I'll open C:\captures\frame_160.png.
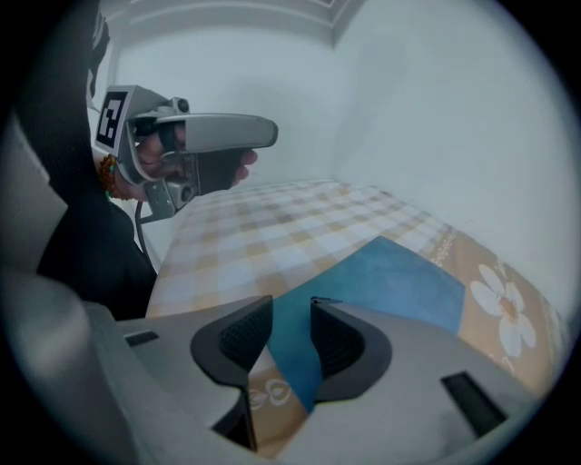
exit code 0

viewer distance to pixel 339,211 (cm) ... 30.8
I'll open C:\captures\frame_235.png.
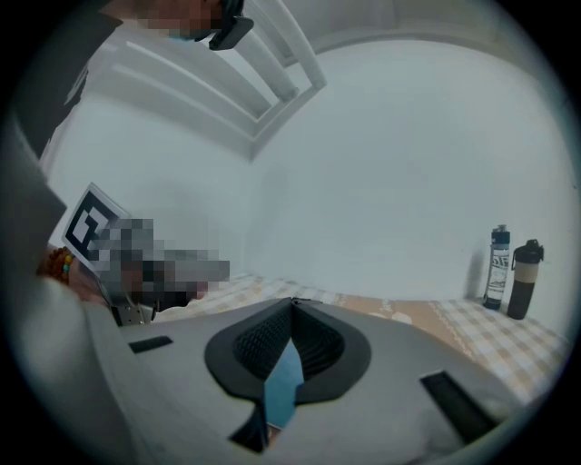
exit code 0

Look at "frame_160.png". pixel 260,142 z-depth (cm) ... 10.7
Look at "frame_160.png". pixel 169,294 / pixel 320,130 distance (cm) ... 72.0
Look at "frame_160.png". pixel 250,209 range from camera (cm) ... 32.5
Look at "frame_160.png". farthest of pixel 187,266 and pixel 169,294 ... pixel 187,266
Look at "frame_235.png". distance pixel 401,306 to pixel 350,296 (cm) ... 18.4
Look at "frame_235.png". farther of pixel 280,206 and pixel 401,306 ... pixel 280,206
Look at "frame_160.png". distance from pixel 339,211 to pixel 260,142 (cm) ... 24.6
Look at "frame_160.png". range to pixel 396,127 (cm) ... 30.6
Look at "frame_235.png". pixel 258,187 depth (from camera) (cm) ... 75.1
